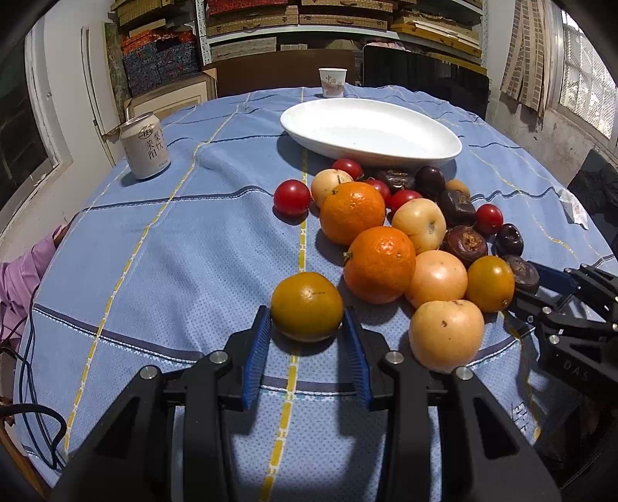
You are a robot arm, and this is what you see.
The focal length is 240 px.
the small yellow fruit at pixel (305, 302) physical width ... 3.6 cm
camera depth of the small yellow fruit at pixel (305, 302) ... 10.9 cm
